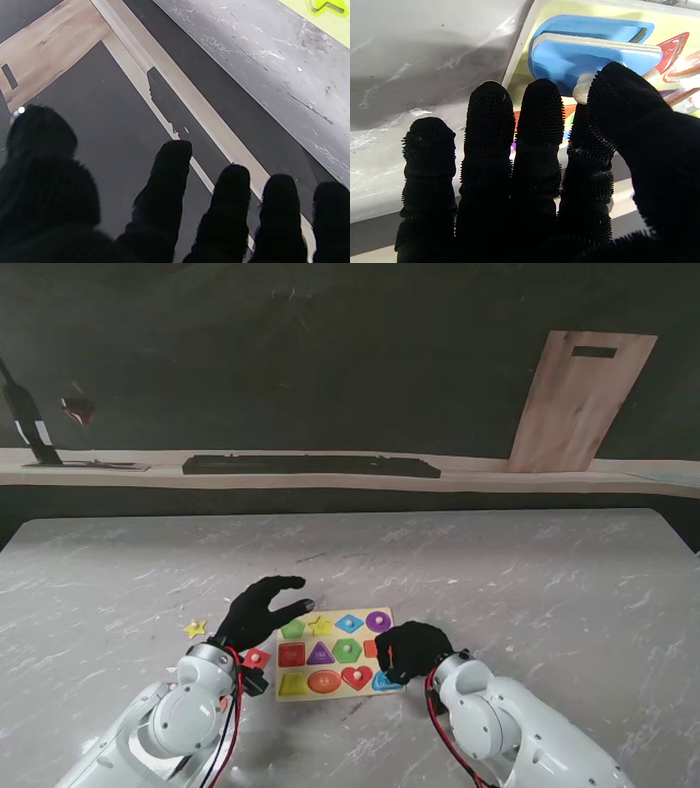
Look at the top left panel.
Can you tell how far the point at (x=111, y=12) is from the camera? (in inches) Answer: 26.4 inches.
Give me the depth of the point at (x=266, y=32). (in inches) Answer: 11.9 inches.
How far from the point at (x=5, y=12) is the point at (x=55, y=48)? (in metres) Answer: 0.190 metres.
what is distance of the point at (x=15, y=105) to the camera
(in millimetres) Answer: 666 millimetres.
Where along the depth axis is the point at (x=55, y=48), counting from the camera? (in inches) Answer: 27.3 inches.
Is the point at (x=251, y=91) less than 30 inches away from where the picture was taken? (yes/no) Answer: Yes.
